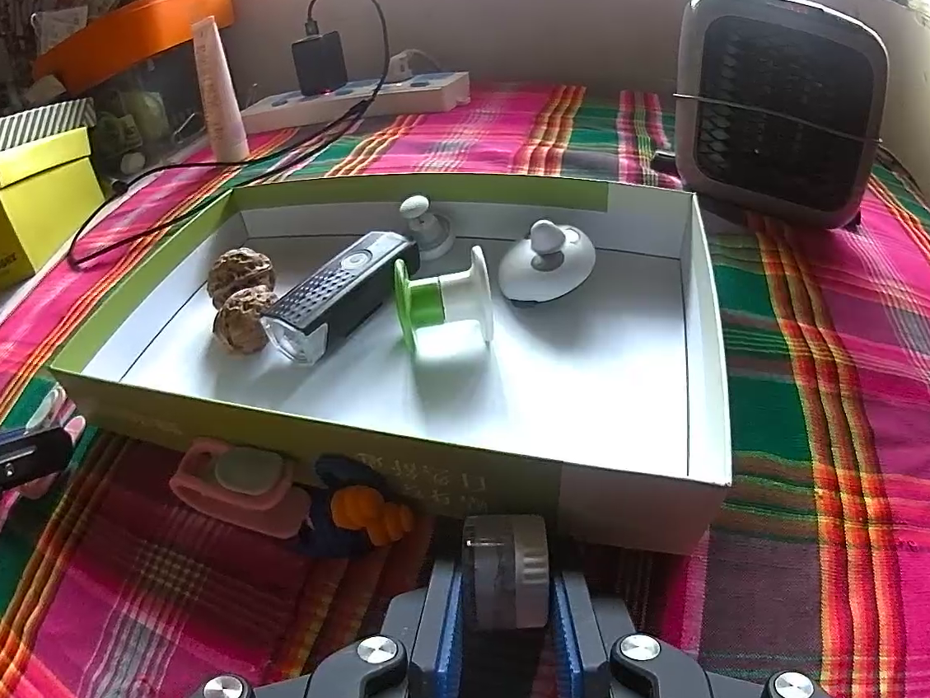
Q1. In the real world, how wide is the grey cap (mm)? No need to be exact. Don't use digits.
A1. Seventeen millimetres

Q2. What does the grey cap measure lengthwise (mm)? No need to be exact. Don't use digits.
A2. Twenty-six millimetres

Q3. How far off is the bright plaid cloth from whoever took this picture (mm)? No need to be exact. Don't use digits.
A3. One hundred fifty-eight millimetres

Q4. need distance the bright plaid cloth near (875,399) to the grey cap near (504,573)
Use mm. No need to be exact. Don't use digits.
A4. One hundred sixty millimetres

